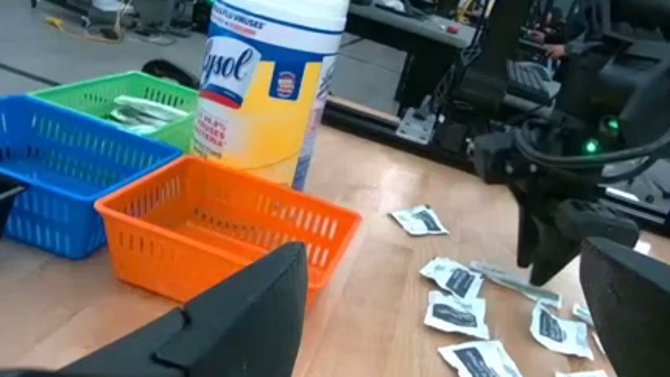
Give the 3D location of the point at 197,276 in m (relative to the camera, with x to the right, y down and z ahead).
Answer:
(-0.082, 0.053, 0.320)

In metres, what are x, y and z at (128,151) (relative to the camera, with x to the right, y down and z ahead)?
(-0.165, -0.030, 0.428)

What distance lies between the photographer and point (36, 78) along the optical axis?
8.459ft

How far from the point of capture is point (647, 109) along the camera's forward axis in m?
0.302

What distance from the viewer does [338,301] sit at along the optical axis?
38.4 centimetres

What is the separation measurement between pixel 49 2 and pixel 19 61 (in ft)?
4.605

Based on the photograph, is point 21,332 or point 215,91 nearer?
point 21,332

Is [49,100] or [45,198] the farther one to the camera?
[49,100]

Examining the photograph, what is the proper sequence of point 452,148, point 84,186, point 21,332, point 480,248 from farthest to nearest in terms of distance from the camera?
point 452,148
point 480,248
point 84,186
point 21,332

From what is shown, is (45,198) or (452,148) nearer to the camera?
(45,198)

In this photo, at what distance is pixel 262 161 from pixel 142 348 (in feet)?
1.159

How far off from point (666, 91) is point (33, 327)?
0.403m

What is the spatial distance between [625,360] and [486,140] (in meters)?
0.335

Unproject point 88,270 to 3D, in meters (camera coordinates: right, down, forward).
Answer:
(-0.160, 0.053, 0.352)

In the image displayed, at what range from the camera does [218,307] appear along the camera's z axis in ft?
0.253

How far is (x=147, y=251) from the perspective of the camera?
1.059 feet

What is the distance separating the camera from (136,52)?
3.373 meters

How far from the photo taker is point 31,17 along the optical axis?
3.484 metres

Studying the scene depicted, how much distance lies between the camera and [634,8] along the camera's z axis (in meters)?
0.345

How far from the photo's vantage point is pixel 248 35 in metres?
0.376

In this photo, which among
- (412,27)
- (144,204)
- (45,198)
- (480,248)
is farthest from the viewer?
(412,27)

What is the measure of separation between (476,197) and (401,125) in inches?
7.66

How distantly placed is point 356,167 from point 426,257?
0.195m
